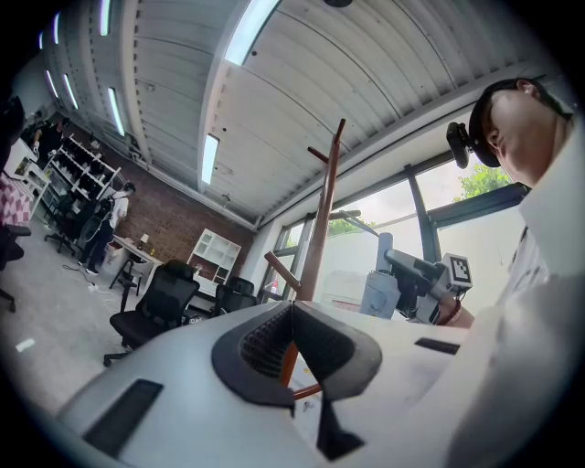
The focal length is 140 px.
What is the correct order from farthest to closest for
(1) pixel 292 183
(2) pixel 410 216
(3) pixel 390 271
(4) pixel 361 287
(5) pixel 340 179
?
(1) pixel 292 183 → (5) pixel 340 179 → (2) pixel 410 216 → (4) pixel 361 287 → (3) pixel 390 271

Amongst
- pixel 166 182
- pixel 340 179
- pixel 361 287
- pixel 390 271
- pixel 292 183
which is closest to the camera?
pixel 390 271

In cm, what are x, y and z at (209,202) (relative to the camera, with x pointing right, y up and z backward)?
(-212.3, 82.9, -321.2)

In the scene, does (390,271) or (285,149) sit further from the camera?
(285,149)

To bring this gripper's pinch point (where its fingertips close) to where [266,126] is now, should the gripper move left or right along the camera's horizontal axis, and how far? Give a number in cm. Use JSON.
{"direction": "left", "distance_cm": 35.0}

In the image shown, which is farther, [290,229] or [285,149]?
[290,229]

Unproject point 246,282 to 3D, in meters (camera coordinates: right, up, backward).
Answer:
(-0.529, -0.561, -1.505)

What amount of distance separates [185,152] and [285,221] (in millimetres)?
2710

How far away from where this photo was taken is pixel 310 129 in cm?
145.8

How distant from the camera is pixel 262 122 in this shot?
1.501 meters

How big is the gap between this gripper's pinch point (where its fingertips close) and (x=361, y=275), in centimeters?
64.9

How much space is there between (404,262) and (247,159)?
257.0 cm

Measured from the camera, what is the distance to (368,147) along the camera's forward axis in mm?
1271

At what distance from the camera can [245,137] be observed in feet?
5.801

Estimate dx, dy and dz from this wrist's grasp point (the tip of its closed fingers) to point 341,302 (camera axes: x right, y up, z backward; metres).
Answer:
(0.226, -0.269, -0.488)

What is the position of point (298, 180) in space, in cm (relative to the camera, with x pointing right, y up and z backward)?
(11.1, 94.4, -231.2)

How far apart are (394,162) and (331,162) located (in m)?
1.393

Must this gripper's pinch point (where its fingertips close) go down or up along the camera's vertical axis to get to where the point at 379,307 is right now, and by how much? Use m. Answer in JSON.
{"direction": "down", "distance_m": 0.086}

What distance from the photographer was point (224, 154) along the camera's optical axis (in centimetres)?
216.7

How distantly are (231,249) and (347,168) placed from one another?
121.35 inches

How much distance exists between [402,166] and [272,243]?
8.655 feet

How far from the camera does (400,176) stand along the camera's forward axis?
1.254m

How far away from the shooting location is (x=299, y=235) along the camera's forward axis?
2.705 m

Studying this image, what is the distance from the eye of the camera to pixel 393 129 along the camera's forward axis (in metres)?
1.030

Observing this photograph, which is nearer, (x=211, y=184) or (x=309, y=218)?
(x=309, y=218)

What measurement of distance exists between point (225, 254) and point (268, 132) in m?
2.806

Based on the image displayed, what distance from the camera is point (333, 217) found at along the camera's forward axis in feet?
1.062
